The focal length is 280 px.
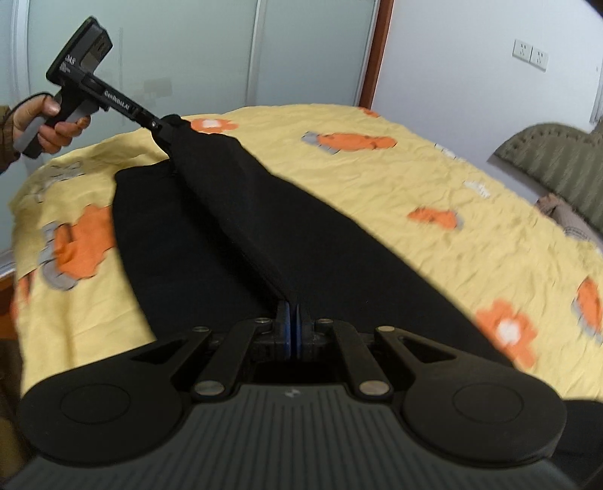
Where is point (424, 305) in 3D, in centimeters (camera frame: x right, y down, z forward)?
(10.7, 5.0, 21.8)

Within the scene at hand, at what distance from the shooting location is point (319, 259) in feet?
0.813

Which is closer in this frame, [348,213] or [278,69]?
[348,213]

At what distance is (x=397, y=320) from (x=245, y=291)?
119mm

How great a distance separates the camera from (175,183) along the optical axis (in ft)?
1.061

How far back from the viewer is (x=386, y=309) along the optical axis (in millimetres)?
214

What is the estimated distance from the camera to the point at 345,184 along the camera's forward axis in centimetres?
39.9

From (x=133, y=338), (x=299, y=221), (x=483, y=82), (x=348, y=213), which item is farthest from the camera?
(x=483, y=82)

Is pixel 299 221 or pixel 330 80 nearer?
pixel 299 221

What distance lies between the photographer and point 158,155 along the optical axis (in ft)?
1.316

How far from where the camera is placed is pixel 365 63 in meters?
1.240

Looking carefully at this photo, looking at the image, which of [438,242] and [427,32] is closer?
[438,242]

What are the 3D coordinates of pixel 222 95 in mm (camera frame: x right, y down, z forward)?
(-261, -524, 840)

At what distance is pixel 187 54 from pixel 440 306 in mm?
903

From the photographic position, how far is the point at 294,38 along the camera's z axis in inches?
34.48

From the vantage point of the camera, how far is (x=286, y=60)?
0.925 metres

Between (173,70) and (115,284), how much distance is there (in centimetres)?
75.9

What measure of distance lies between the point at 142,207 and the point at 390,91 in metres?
1.435

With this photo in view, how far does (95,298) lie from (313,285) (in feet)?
0.614

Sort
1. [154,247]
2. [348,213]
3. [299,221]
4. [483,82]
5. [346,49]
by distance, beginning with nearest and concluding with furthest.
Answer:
1. [154,247]
2. [299,221]
3. [348,213]
4. [483,82]
5. [346,49]

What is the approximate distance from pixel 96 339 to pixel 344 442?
8.00 inches

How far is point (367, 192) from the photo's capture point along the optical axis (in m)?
0.395

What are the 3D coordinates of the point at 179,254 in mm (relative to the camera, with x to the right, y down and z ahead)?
(-102, 6, 225)
